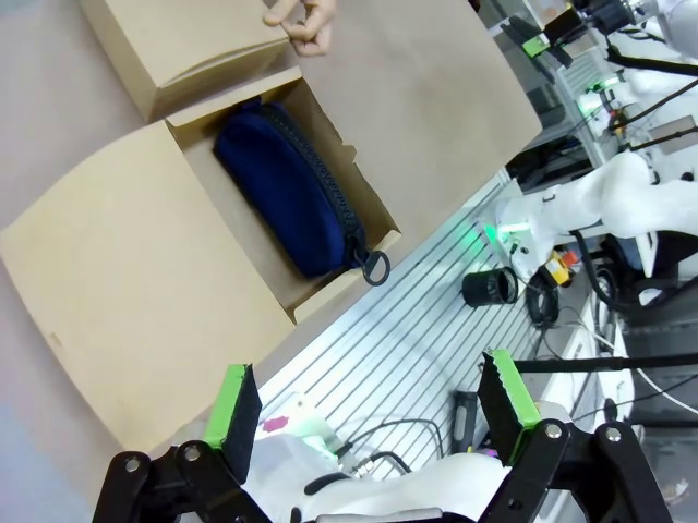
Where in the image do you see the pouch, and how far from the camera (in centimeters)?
(289, 196), 43.6 centimeters

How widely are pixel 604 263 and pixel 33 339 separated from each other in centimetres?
283.2

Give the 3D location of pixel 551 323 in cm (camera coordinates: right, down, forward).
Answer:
(58.5, 16.1, 103.7)

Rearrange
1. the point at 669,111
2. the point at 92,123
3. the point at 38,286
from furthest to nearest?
the point at 669,111 → the point at 92,123 → the point at 38,286

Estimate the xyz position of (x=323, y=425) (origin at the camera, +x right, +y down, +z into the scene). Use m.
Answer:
(-0.042, 0.261, 0.618)

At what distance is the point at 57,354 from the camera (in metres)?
0.262

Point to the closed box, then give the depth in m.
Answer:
(176, 43), 0.343 m

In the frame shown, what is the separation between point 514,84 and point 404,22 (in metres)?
0.379

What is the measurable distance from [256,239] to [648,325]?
159.80 inches

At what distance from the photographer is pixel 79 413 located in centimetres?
32.7

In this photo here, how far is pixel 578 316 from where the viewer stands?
3.395 feet

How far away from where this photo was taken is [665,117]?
6.447 ft

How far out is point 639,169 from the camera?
65.1 cm

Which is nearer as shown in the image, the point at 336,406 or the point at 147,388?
the point at 147,388

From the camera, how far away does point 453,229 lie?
87.8cm

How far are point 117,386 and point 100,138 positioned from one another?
0.278 metres

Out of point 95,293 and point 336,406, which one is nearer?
point 95,293

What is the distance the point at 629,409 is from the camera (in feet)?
4.006

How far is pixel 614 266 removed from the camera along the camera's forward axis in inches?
86.78
